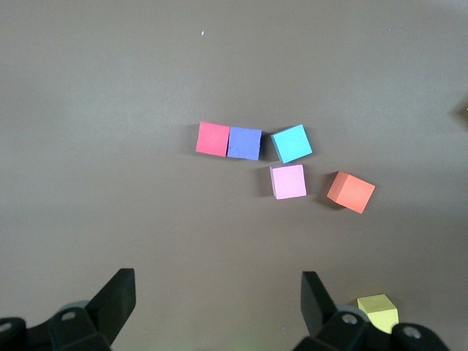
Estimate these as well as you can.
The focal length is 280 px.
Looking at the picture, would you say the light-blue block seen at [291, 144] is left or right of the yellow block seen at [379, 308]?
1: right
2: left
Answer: 2: left
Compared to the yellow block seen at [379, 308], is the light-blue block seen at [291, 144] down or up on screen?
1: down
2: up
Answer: 2: up
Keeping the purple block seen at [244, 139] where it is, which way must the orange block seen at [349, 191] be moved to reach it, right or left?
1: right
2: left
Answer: 2: left
